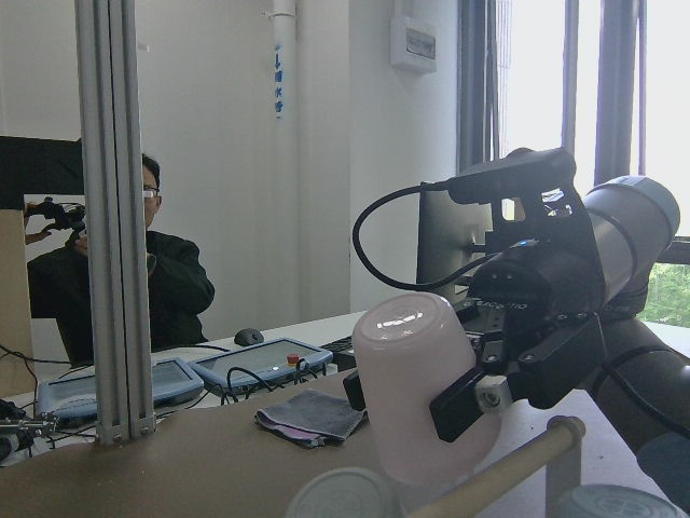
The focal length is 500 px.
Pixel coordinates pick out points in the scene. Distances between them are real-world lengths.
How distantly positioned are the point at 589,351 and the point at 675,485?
0.171 m

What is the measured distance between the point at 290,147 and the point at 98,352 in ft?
7.522

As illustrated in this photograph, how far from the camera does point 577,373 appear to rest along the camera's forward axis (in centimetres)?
25.1

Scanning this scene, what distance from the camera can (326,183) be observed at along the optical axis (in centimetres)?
268.1

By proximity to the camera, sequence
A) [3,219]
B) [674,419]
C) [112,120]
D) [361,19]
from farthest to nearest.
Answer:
1. [361,19]
2. [3,219]
3. [112,120]
4. [674,419]

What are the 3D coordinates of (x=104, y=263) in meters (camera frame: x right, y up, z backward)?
(-0.293, -0.002, -0.608)

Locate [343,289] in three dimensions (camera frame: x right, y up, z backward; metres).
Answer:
(-0.012, -0.147, -2.656)

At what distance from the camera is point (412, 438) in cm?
25.7

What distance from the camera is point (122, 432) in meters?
0.629

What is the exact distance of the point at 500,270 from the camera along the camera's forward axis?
1.077 ft

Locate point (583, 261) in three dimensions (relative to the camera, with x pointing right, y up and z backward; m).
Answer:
(0.154, 0.000, -0.325)

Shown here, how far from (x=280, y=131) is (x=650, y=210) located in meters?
2.539

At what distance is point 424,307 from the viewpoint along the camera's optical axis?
0.872 feet

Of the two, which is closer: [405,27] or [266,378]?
[266,378]

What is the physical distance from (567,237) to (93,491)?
20.48 inches

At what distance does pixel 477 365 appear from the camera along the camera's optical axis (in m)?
0.262

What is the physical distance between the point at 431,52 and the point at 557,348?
2.978 metres

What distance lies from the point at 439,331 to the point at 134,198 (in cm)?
49.5

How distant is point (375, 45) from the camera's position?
2.657 m

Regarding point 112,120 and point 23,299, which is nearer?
point 112,120

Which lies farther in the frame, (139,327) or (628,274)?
(139,327)

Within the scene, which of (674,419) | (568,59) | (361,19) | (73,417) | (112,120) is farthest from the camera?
(361,19)

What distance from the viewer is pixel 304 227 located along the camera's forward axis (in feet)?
9.250
